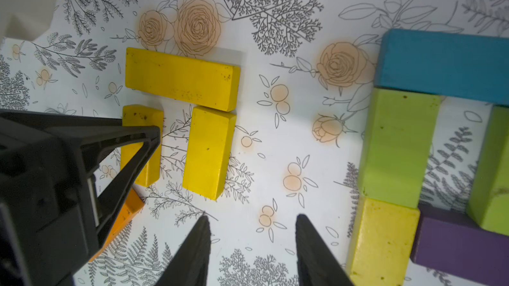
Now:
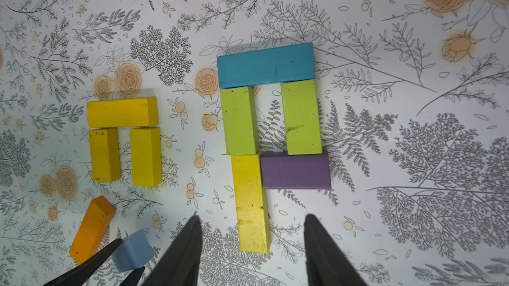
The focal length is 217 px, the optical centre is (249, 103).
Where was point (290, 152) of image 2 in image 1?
[486, 226]
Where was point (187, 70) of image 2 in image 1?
[307, 37]
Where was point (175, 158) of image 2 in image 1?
[252, 164]
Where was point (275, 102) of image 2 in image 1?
[463, 131]
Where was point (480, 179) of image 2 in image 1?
out of view
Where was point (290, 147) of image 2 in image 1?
[490, 218]
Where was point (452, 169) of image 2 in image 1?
out of view
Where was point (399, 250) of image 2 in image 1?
out of view
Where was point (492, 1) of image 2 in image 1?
out of view
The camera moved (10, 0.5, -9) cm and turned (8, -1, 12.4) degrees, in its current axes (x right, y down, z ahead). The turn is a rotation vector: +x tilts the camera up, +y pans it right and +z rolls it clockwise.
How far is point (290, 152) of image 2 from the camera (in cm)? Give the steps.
Same point in image 1: (486, 226)
Lens distortion: small, but non-square pixels can throw off triangulation
Depth ≈ 19.1 cm
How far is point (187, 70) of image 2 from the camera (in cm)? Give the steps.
Same point in image 1: (307, 37)
Lens distortion: small
Corrected for the turn = (307, 37) rotated by (-8, 1, -12.4) degrees = (297, 58)
Disparity in x = 297 − 187 = 110 px
Pixels from centre = 297 − 249 = 48 px
Depth = (focal length × move right − pixels from centre × move ahead) / disparity = (217 × 10 − 48 × (-9)) / 110 = (2170 − (-432)) / 110 = 2602 / 110 = 23.7 cm
